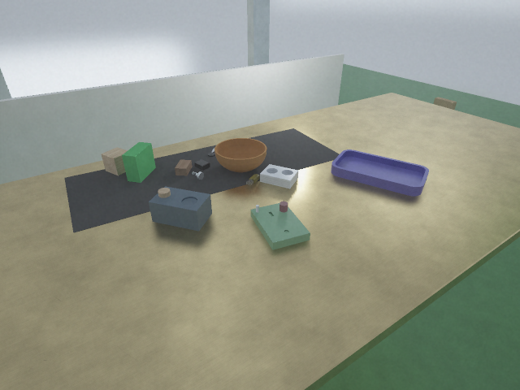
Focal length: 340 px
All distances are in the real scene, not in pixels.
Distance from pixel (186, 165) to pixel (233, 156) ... 13.4 centimeters
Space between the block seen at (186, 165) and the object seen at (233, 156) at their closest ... 6.7 centimeters
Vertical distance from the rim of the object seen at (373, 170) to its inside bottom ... 1.7 centimeters
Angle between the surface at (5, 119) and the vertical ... 0°
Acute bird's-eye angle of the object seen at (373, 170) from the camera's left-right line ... 31°
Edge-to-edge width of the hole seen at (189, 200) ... 3.1 centimeters
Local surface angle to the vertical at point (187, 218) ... 0°
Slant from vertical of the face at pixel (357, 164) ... 90°
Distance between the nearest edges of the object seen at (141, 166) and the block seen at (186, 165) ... 6.3 centimeters
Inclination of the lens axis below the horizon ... 32°
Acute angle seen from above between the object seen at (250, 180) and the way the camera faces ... 30°
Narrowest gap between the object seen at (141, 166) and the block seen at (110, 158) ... 2.1 centimeters
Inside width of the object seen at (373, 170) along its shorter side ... 10.9 centimeters
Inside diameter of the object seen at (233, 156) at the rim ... 12.6 centimeters
